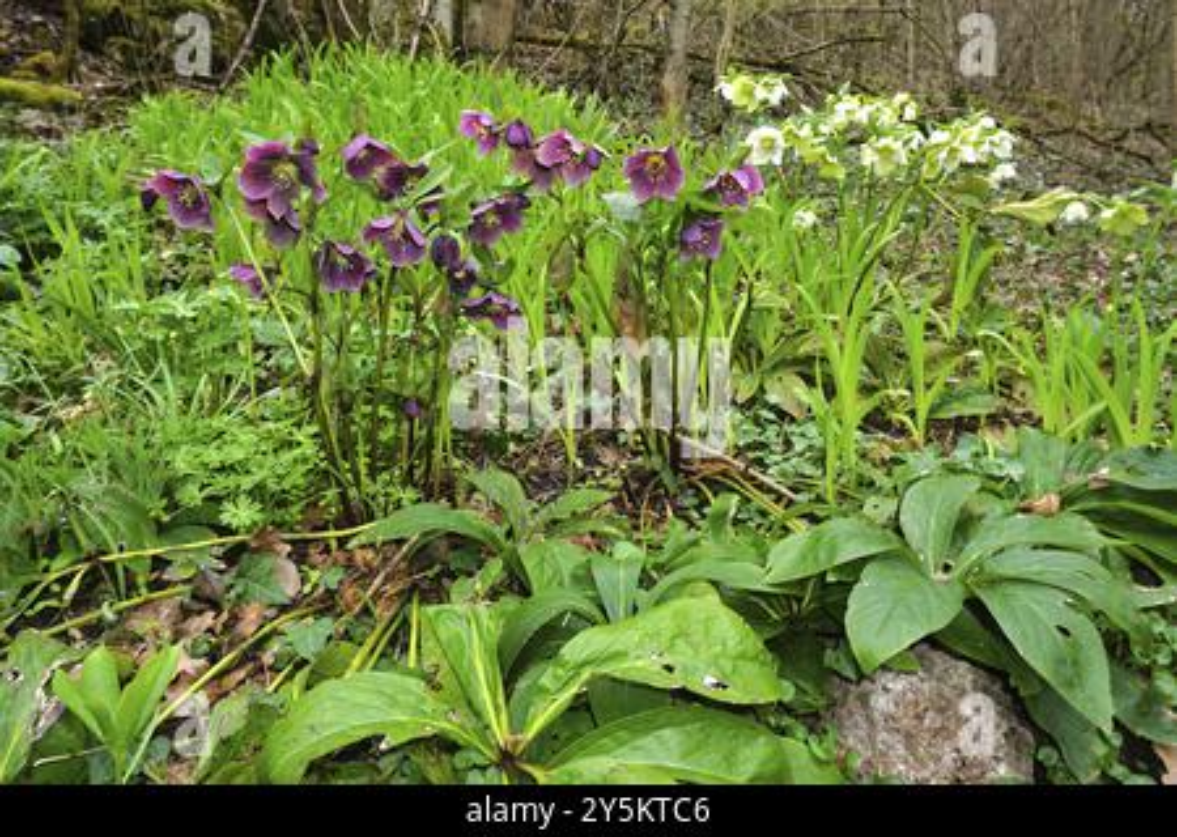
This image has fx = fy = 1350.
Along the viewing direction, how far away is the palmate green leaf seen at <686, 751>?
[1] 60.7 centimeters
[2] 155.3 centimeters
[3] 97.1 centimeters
[3] 97.1 centimeters
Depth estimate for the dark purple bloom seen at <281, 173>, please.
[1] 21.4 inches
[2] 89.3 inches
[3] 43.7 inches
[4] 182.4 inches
[3] 43.7 inches
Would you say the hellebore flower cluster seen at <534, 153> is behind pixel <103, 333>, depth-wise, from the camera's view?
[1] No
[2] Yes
[1] No
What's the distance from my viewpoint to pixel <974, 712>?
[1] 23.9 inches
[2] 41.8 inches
[2] 41.8 inches
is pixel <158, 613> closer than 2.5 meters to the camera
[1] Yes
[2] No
[1] Yes
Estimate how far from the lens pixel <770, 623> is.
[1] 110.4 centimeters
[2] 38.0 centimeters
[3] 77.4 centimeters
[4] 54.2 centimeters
[1] 110.4 centimeters
